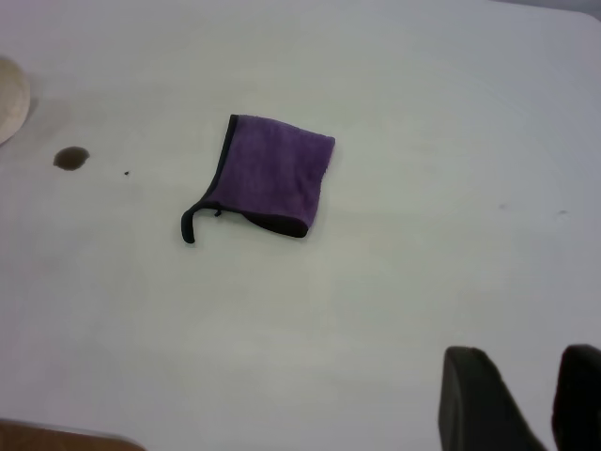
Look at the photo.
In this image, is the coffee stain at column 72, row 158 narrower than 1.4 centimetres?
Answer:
No
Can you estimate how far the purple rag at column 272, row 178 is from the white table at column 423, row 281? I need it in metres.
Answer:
The distance is about 0.176 metres.
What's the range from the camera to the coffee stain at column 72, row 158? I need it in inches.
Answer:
It's about 22.8 inches away.
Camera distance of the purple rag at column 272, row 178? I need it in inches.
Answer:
Its depth is about 22.3 inches.
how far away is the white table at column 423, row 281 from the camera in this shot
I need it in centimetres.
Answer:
Maybe 52.3 centimetres.
